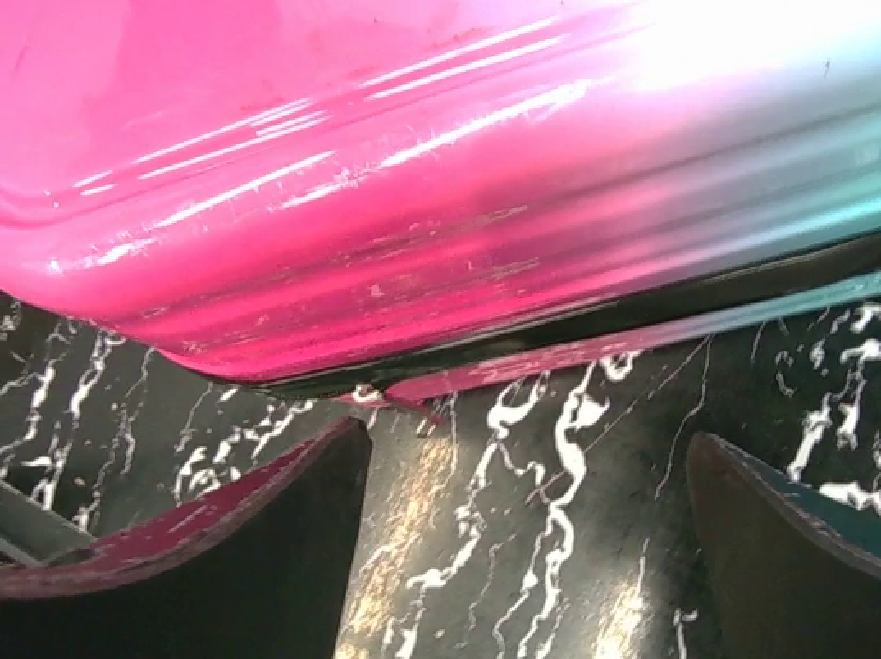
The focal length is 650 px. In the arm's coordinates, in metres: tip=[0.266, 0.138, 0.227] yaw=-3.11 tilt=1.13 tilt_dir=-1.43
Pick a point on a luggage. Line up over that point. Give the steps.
Luggage: pixel (414, 184)
Going straight down, the gripper lands at: (616, 496)
Error right in the image ≈ -0.022 m
Error up in the image ≈ 0.063 m
Image right, in the arm's axes = (cos(yaw), sin(yaw)) = (cos(-3.11), sin(-3.11)) = (-1.000, -0.032)
Image up, in the arm's axes = (-sin(yaw), cos(yaw)) = (0.032, -1.000)
Move = error right · image right + error up · image up = -0.022 · (-1.000, -0.032) + 0.063 · (0.032, -1.000) = (0.024, -0.062) m
Target = tip + move = (0.266, 0.138) + (0.024, -0.062) = (0.290, 0.076) m
Length of the move = √(0.024² + (-0.062)²) = 0.066 m
Lined up already (within 0.02 m)? 0.066 ≥ 0.02, so no
